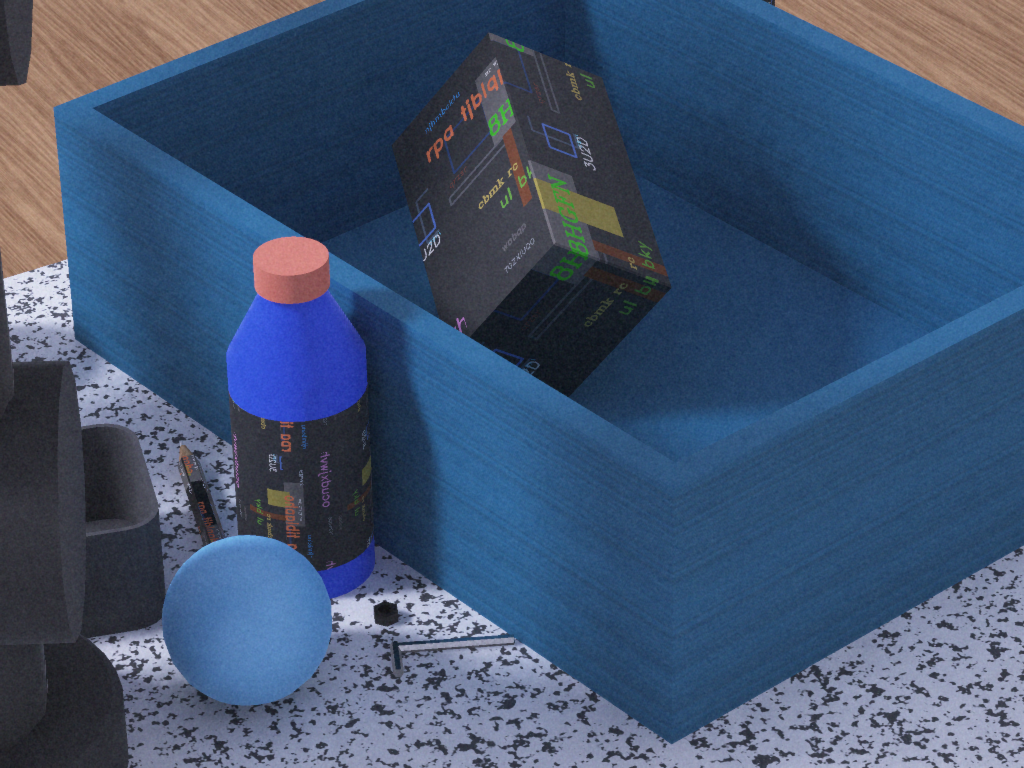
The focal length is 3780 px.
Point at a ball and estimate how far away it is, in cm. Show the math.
Pixel: (247, 620)
Edges: (162, 620), (331, 620)
Span in the image = 331 - 162 = 169 px
Actual span ≈ 6.5 cm
Distance from the camera = focal length × actual span / span in the image = 3780 × 6.5 / 169 = 145.4 cm
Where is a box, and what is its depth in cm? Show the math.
Pixel: (530, 212)
Edges: (472, 52), (582, 382)
Span in the image = √((582 - 472)² + (382 - 52)²) = 348 px
Actual span ≈ 15.5 cm
Distance from the camera = focal length × actual span / span in the image = 3780 × 15.5 / 348 = 168.4 cm
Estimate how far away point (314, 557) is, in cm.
153.5
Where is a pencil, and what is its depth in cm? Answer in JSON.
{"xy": [199, 497], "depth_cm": 159.5}
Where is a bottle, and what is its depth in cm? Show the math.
Pixel: (302, 417)
Edges: (289, 237), (307, 559)
Span in the image = √((307 - 289)² + (559 - 237)²) = 323 px
Actual span ≈ 13.4 cm
Distance from the camera = focal length × actual span / span in the image = 3780 × 13.4 / 323 = 156.8 cm
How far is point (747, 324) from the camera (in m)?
1.717
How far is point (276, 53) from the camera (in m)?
1.715
